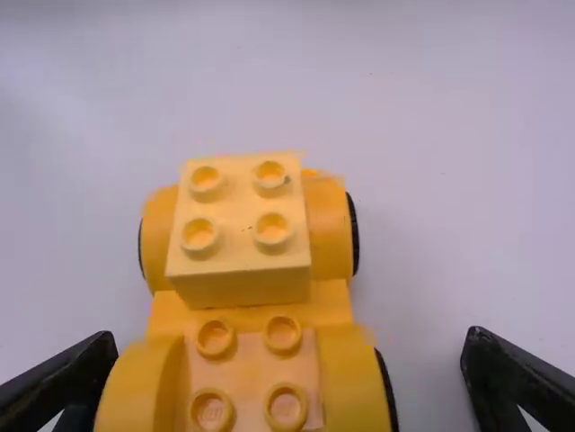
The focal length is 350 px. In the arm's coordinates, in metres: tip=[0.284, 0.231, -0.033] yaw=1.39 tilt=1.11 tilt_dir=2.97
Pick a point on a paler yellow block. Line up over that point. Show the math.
Paler yellow block: pixel (237, 226)
Spot straight below the gripper: (291, 349)
Gap right in the image ≈ -0.010 m
Gap up in the image ≈ 0.018 m
Image right, in the arm's axes = (cos(yaw), sin(yaw)) = (cos(1.39), sin(1.39)) = (0.180, 0.984)
Image up, in the arm's axes = (-sin(yaw), cos(yaw)) = (-0.984, 0.180)
Move = gap right * image right + gap up * image up = -0.010 * (0.180, 0.984) + 0.018 * (-0.984, 0.180) = (-0.020, -0.007) m
New position = tip + move = (0.284, 0.231) + (-0.020, -0.007) = (0.264, 0.224) m
Length of the move = sqrt((-0.020)^2 + (-0.007)^2) = 0.021 m
Lined up already (within 0.02 m)? 0.021 >= 0.02, so no
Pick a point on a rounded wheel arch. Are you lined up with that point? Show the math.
Rounded wheel arch: pixel (138, 387)
Spot straight below the gripper: (291, 349)
Gap right in the image ≈ -0.029 m
Gap up in the image ≈ -0.014 m
Image right, in the arm's axes = (cos(yaw), sin(yaw)) = (cos(1.39), sin(1.39)) = (0.180, 0.984)
Image up, in the arm's axes = (-sin(yaw), cos(yaw)) = (-0.984, 0.180)
Move = gap right * image right + gap up * image up = -0.029 * (0.180, 0.984) + (-0.014) * (-0.984, 0.180) = (0.009, -0.031) m
New position = tip + move = (0.284, 0.231) + (0.009, -0.031) = (0.293, 0.200) m
Length of the move = sqrt(0.009^2 + (-0.031)^2) = 0.032 m
Lined up (within 0.02 m)? 0.032 >= 0.02, so no
